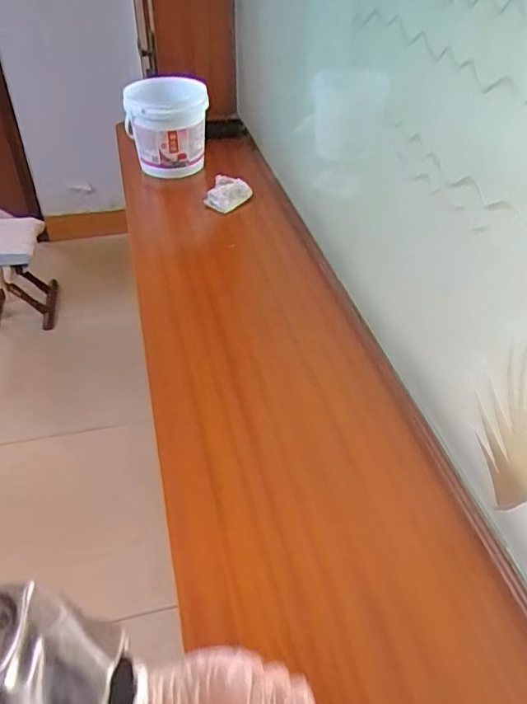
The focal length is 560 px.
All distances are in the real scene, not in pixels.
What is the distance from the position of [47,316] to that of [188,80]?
51.24 inches

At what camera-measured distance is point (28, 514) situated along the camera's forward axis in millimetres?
1710

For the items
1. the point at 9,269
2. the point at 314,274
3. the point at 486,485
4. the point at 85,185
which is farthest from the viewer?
the point at 85,185

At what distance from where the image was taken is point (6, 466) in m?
1.701

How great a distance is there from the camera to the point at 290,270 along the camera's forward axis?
88.2cm

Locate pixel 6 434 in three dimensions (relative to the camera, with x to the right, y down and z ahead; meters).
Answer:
(-0.761, 0.243, 1.663)

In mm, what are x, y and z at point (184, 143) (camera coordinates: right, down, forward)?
(-174, -455, 1226)

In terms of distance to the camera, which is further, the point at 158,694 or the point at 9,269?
the point at 9,269

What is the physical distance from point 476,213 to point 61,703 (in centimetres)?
48.9

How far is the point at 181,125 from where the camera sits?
119.6 centimetres

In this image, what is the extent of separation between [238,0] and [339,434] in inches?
49.82

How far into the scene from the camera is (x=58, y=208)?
2.566 m

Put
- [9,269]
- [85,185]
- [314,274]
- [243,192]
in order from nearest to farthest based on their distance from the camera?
[314,274] → [243,192] → [9,269] → [85,185]

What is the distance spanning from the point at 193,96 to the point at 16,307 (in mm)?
1213

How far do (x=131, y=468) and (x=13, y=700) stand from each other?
134.5 cm

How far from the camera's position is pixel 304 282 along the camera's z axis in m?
0.812

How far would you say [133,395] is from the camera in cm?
184.8

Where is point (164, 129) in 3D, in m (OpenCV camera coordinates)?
(-0.204, -0.456, 1.152)

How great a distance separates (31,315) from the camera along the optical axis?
209.0cm

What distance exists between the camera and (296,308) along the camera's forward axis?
0.781 meters

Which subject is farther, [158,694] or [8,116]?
[8,116]

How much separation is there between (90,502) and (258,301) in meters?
1.079
